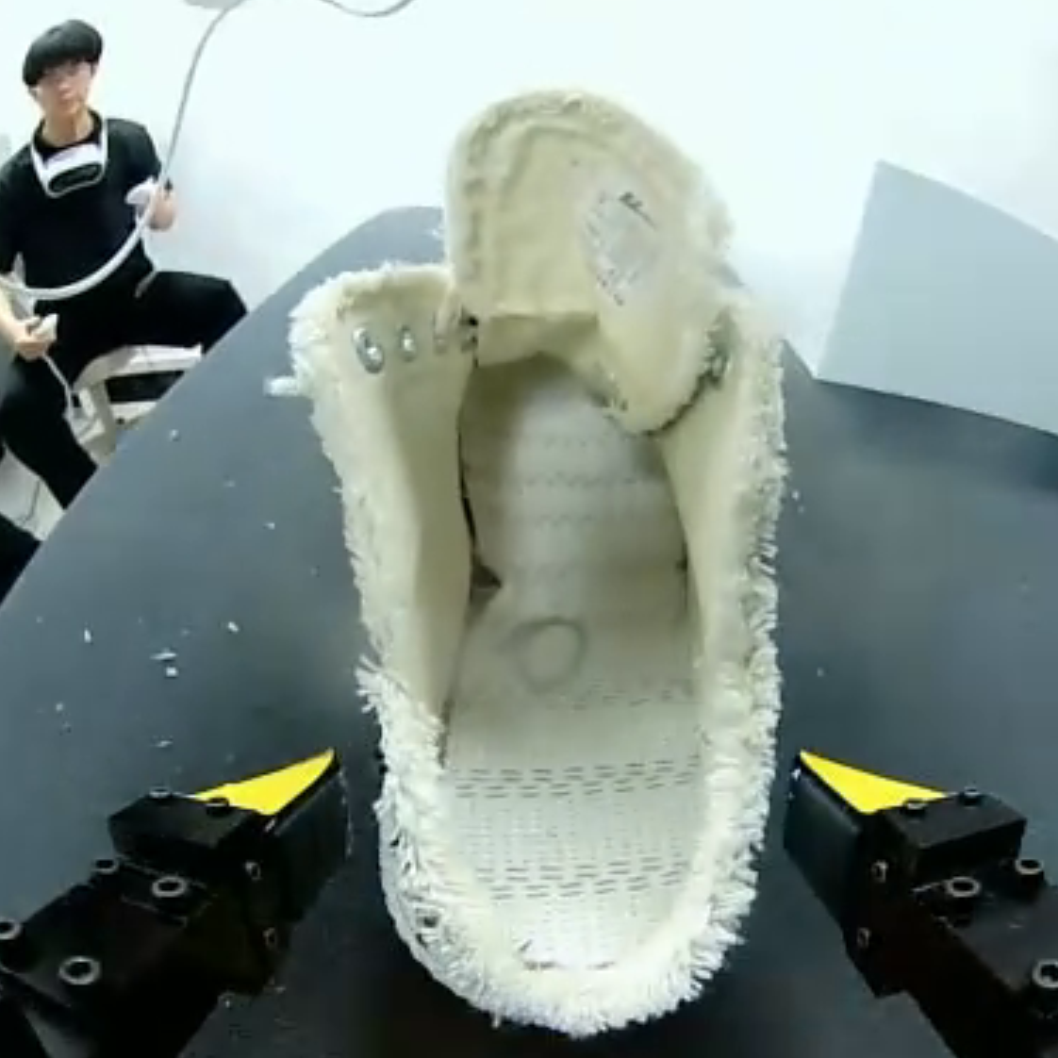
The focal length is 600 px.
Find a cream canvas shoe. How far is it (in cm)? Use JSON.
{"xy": [561, 739], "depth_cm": 14.1}
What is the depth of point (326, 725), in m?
0.145
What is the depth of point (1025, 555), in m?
0.228
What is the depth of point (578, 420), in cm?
17.2
